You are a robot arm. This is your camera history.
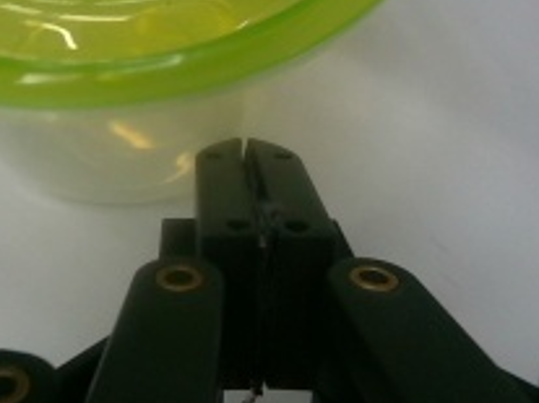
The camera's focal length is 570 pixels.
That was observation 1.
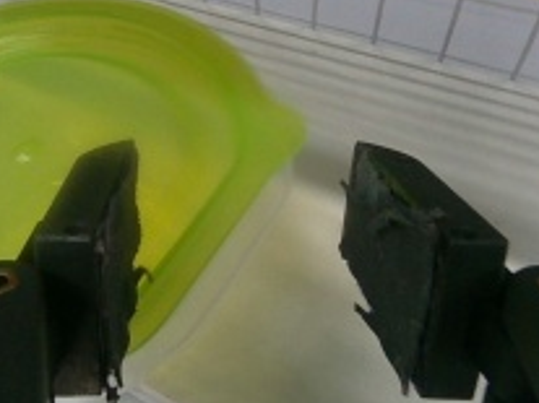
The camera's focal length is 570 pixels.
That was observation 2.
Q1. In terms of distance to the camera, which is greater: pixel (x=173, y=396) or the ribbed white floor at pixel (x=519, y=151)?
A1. the ribbed white floor at pixel (x=519, y=151)

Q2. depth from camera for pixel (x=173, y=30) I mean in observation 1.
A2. 134 mm

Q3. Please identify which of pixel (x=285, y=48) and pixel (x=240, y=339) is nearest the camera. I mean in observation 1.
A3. pixel (x=240, y=339)

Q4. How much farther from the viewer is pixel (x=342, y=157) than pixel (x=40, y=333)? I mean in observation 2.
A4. 136 mm

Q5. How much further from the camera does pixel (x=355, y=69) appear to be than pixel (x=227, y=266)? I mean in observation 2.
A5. 50 mm

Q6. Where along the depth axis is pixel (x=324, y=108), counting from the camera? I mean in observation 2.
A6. 208 mm

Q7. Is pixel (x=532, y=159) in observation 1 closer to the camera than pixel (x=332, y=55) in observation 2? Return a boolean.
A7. true

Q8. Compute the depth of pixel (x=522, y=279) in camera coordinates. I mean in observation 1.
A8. 134 mm

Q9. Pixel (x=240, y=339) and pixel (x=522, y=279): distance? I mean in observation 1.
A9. 81 mm

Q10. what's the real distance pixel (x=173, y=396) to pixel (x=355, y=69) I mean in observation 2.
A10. 137 mm

